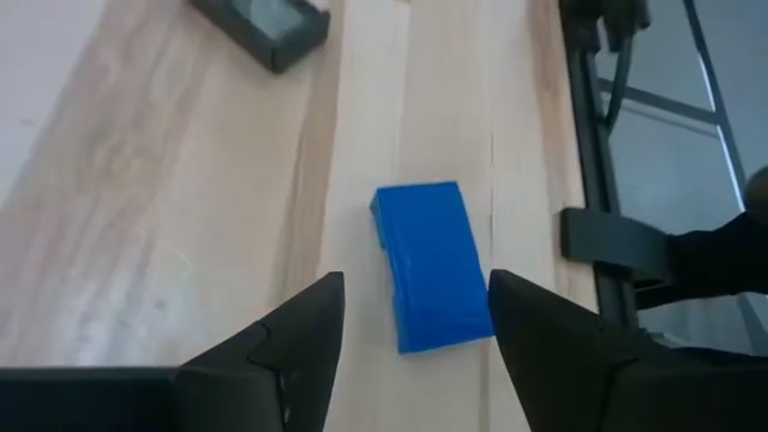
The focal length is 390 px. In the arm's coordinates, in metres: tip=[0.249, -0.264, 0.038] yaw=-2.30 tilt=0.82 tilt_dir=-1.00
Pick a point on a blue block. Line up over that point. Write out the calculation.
Blue block: pixel (432, 264)
Going straight down, the gripper lands at: (372, 322)
Offset right in the picture: about 0.018 m
Offset up in the picture: about 0.020 m
Picture right, in the arm's axes = (cos(yaw), sin(yaw)) = (cos(-2.30), sin(-2.30)) = (-0.666, -0.746)
Picture up, in the arm's axes = (-sin(yaw), cos(yaw)) = (0.746, -0.666)
Move = offset right * picture right + offset up * picture up = 0.018 * (-0.666, -0.746) + 0.020 * (0.746, -0.666) = (0.003, -0.027) m
New position = tip + move = (0.249, -0.264) + (0.003, -0.027) = (0.252, -0.291) m
Distance to move = sqrt(0.003^2 + (-0.027)^2) = 0.027 m
Lined up to begin with (within 0.02 m)? 0.027 >= 0.02, so no
